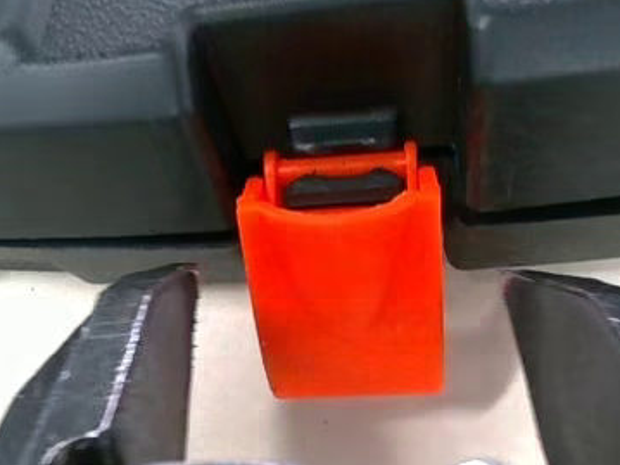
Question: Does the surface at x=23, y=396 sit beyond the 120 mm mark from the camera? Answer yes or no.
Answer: no

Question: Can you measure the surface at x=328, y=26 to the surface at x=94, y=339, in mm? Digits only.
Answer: 45

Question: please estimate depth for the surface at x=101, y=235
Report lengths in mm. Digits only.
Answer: 113

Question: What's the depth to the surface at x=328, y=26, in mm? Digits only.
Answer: 83

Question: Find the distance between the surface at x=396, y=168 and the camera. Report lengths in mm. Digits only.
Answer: 92

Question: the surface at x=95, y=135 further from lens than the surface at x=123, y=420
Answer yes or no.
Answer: yes

